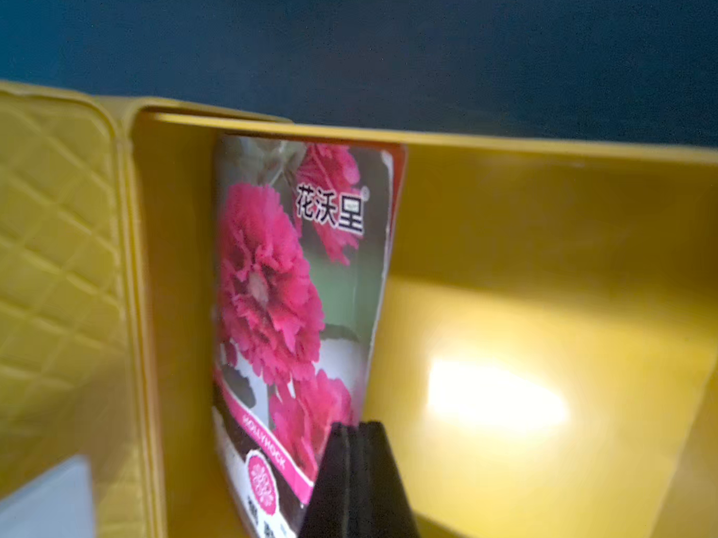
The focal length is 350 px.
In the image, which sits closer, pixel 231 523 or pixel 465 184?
pixel 465 184

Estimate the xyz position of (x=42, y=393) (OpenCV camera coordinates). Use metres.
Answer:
(-0.071, 0.026, 0.076)

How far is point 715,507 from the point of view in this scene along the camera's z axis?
10.3 cm

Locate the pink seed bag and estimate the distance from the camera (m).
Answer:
[274,288], 0.106 m

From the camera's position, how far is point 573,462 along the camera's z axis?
12.9 centimetres

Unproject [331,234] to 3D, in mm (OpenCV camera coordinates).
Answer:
(-8, -9, 92)

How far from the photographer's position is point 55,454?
0.081 meters

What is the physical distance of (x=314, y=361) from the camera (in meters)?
0.102

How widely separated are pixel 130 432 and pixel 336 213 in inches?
3.26

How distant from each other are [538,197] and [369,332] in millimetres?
69

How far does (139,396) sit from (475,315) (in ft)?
0.366

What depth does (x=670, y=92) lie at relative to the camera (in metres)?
0.097

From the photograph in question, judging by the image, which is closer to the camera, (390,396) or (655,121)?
(655,121)

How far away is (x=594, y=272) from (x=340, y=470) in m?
0.094

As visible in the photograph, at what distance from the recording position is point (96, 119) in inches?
2.89

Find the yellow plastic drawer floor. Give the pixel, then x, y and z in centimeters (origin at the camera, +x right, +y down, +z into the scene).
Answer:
[491, 403], at (4.9, 4.6, 13.6)

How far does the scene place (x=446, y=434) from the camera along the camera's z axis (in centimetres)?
14.6

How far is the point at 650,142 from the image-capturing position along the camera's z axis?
10.2 cm

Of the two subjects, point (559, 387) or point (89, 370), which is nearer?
point (89, 370)
